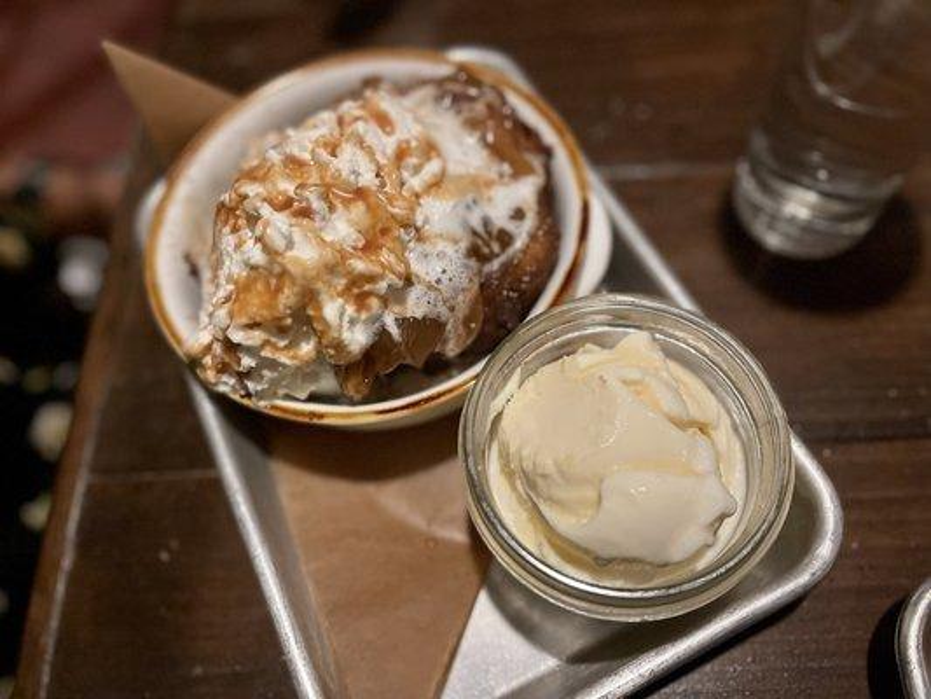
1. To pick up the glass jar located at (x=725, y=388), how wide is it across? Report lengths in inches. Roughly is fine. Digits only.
4
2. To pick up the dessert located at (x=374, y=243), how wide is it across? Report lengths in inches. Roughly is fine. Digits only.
3
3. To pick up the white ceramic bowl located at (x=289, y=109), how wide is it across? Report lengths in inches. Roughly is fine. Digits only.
5
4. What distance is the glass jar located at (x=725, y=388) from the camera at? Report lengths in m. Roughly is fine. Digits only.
0.39
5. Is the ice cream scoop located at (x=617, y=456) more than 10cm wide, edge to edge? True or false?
false
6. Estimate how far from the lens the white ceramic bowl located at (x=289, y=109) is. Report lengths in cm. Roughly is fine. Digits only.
45
